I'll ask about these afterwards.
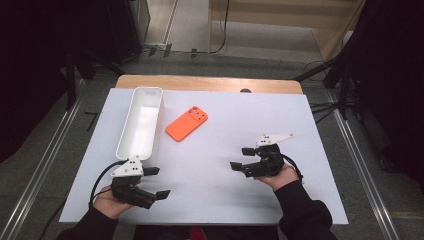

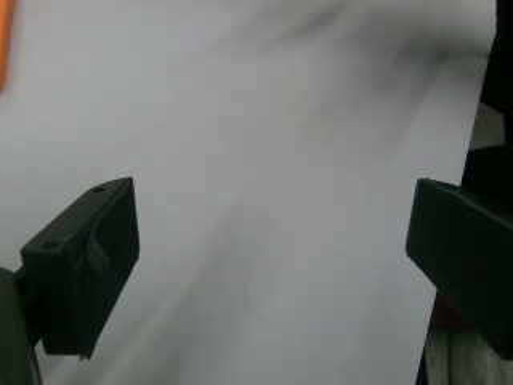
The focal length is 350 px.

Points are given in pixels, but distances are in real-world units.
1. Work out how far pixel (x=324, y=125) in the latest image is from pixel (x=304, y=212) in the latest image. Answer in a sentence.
As the crow flies, pixel (x=324, y=125) in the latest image to pixel (x=304, y=212) in the latest image is 7.5 centimeters.
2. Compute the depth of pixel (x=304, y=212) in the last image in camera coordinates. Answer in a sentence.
The camera sees pixel (x=304, y=212) in the last image at a depth of 19.4 centimeters.
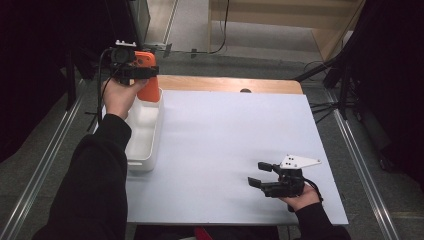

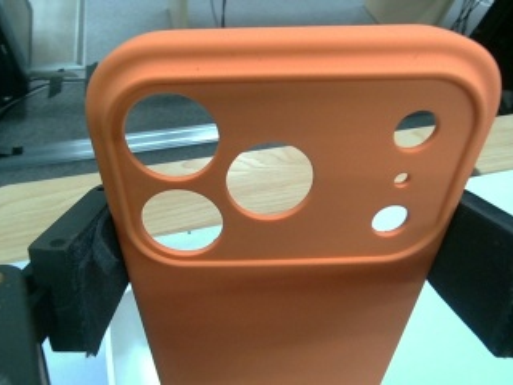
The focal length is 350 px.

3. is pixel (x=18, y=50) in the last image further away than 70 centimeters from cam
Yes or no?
yes
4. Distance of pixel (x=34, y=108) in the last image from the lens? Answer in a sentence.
Measured from the camera, pixel (x=34, y=108) in the last image is 133.7 centimeters away.
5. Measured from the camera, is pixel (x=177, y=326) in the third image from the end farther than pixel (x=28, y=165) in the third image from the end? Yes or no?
no
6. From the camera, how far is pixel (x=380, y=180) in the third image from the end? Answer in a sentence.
Pixel (x=380, y=180) in the third image from the end is at a depth of 22.3 centimeters.
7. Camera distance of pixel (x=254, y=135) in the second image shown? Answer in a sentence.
The estimated depth of pixel (x=254, y=135) in the second image shown from the camera is 21.8 centimeters.
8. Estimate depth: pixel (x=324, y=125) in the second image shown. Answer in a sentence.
The depth of pixel (x=324, y=125) in the second image shown is 24.0 centimeters.
